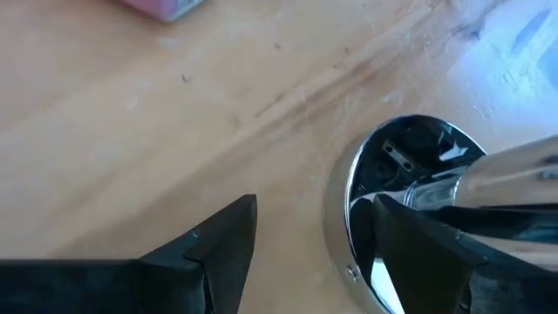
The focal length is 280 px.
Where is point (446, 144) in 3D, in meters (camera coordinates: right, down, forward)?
(0.086, -0.008, 0.146)

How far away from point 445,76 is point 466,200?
11.6 centimetres

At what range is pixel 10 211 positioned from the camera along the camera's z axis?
0.322 ft

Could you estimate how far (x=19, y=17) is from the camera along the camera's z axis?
0.11m

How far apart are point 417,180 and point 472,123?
0.09m

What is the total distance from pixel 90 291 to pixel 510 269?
72 mm

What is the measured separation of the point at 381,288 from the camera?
4.83 inches

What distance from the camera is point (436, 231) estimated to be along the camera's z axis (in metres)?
0.07

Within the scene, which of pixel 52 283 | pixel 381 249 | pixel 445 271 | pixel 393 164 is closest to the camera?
pixel 52 283

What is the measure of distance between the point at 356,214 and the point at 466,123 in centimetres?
11.7

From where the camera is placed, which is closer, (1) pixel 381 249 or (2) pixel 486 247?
(2) pixel 486 247

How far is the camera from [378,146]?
0.459 feet

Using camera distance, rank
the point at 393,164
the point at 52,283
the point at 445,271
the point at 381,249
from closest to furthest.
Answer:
the point at 52,283, the point at 445,271, the point at 381,249, the point at 393,164

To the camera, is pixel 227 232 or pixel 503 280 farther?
pixel 227 232

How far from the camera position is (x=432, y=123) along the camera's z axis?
144mm

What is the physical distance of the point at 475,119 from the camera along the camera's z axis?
0.630 ft

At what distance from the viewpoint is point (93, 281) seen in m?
0.04

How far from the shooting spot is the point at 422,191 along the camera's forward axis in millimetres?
132

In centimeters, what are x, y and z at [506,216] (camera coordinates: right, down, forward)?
(7.9, 2.0, 9.8)

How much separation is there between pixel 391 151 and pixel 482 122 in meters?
0.10

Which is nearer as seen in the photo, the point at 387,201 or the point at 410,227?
the point at 410,227

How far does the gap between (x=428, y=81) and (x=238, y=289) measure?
0.570 ft

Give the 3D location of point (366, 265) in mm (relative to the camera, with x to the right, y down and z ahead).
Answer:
(38, 47, 125)
